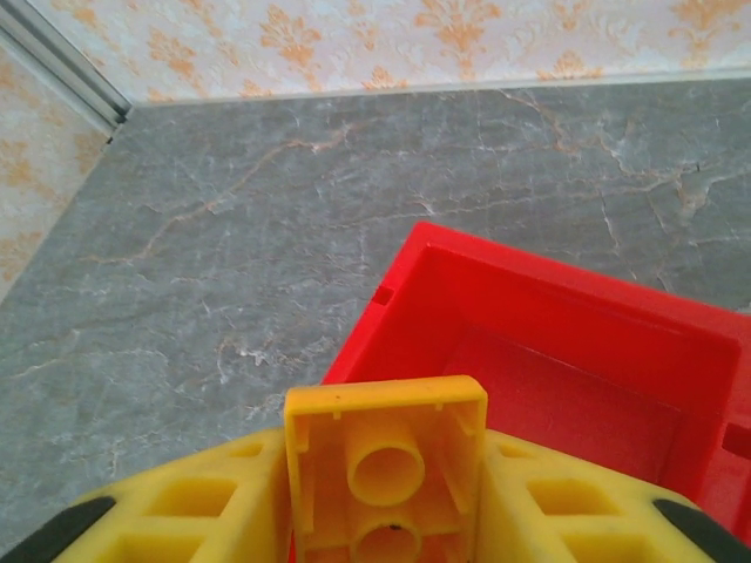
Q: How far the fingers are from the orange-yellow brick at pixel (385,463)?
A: It measures 0.017 m.
